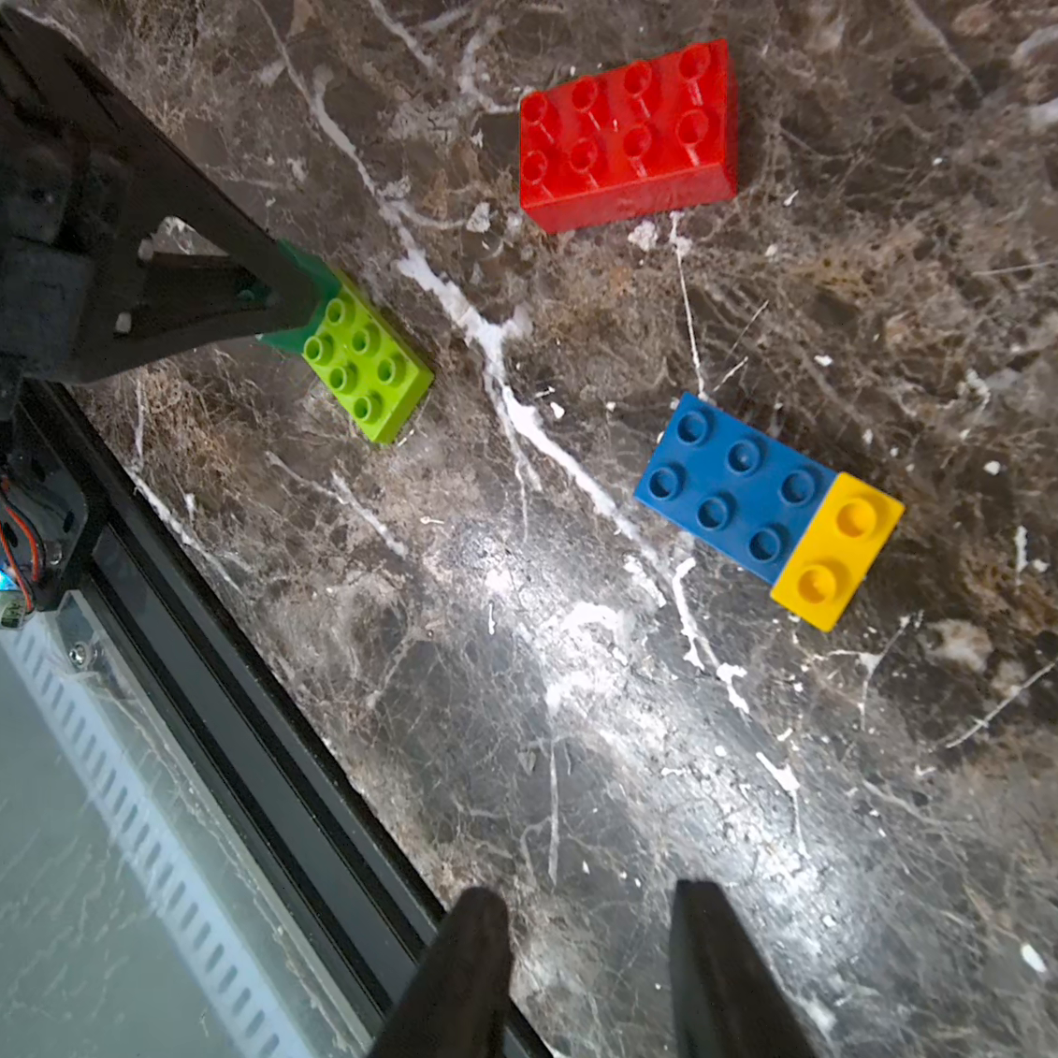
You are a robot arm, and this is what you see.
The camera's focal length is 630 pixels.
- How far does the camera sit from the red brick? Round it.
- 18 centimetres
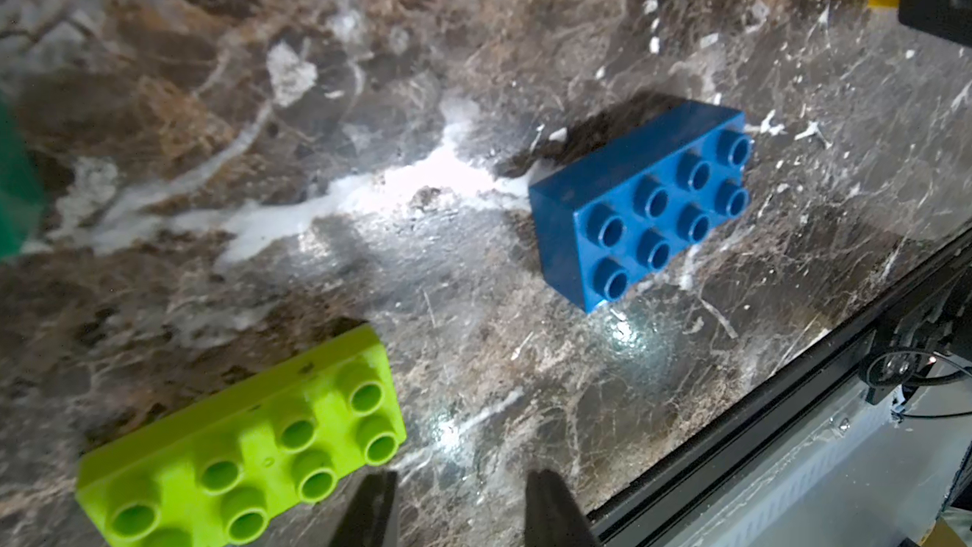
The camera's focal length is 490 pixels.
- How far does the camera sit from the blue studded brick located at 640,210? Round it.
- 13 centimetres
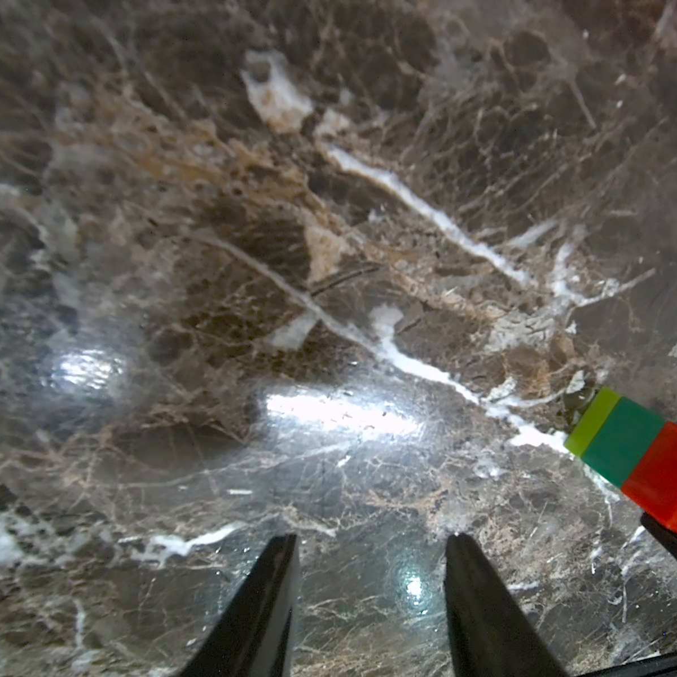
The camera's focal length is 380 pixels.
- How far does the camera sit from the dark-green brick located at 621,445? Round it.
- 16 centimetres
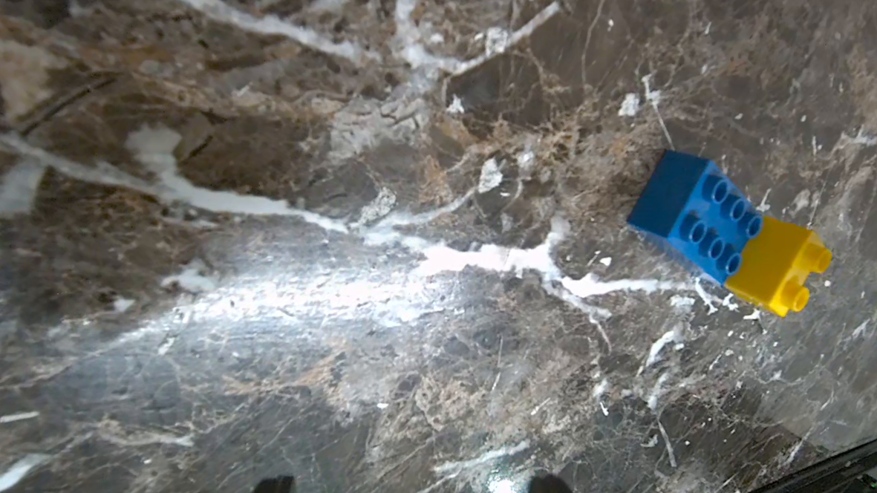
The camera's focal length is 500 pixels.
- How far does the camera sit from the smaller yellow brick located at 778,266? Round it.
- 20 centimetres
